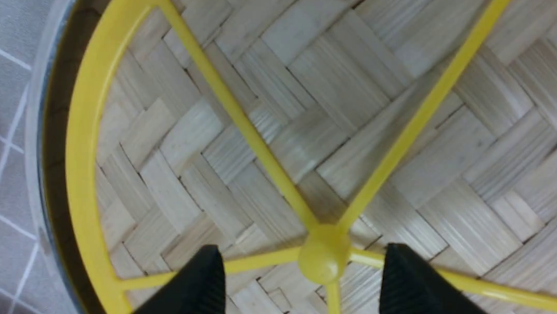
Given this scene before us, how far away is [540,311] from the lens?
0.483ft

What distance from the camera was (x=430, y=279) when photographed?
9.4 cm

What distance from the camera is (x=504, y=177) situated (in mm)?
143

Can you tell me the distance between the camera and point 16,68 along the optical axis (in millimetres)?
251

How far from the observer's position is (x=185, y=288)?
0.092 m

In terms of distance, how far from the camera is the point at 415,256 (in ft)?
0.346

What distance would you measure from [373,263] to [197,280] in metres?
0.081

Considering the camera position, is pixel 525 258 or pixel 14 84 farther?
pixel 14 84

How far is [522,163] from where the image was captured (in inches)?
5.56

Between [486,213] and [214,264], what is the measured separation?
8.9cm

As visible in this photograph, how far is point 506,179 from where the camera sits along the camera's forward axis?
5.63 inches

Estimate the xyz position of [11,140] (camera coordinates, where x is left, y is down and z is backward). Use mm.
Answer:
(146, -9, -263)

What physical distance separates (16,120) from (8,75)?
0.078 ft

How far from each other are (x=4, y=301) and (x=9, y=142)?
0.095m

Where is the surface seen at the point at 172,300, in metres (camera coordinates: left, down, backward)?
(0.020, 0.027, -0.088)
